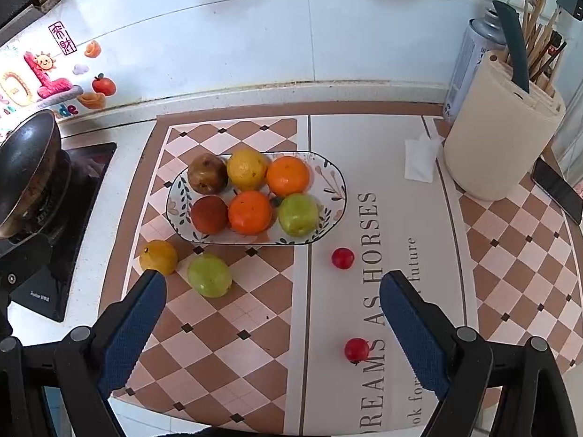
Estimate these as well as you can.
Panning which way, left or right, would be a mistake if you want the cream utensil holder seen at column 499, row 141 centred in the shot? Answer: left
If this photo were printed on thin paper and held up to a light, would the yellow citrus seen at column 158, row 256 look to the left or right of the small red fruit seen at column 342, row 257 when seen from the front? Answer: left
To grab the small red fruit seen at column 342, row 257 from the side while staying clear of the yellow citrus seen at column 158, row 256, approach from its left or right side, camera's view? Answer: right
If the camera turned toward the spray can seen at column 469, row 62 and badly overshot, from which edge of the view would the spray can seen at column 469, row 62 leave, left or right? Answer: left
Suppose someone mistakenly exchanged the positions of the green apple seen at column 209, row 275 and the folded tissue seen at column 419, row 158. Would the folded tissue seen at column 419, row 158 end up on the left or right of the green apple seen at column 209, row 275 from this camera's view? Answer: left
